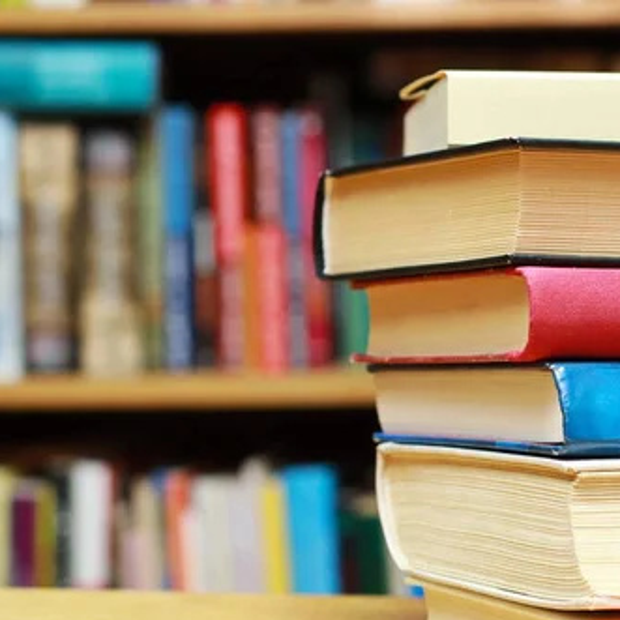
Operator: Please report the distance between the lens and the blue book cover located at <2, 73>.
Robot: Its depth is about 160 centimetres.
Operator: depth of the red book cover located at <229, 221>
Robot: Maybe 162 centimetres.
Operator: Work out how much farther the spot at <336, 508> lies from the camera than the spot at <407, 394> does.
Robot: 62 centimetres, approximately.
